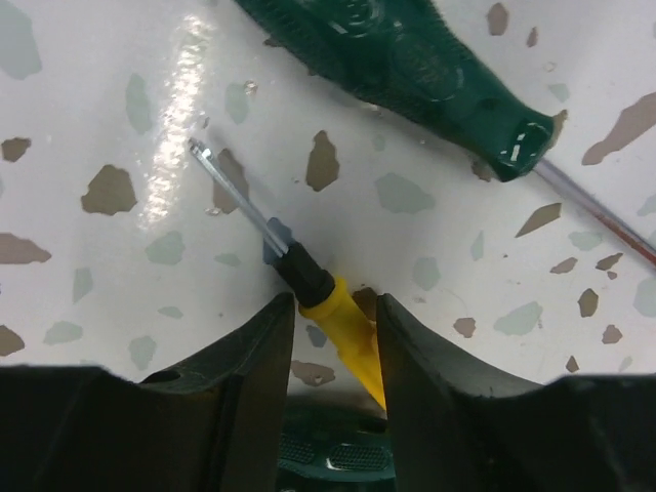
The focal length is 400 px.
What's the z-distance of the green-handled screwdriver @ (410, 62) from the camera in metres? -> Estimated at 0.096 m.
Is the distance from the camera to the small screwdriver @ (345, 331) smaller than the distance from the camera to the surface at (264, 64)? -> No
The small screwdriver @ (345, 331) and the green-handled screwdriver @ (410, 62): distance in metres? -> roughly 0.089 m
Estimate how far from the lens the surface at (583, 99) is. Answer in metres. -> It's 0.128 m away.
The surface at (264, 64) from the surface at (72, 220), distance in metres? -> Roughly 0.082 m.
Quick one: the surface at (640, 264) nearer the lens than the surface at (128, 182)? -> No
